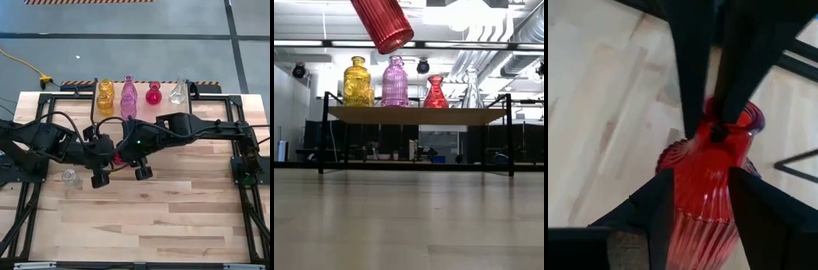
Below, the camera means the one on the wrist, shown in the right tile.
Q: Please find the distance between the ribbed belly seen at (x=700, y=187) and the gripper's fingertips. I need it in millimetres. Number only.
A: 6
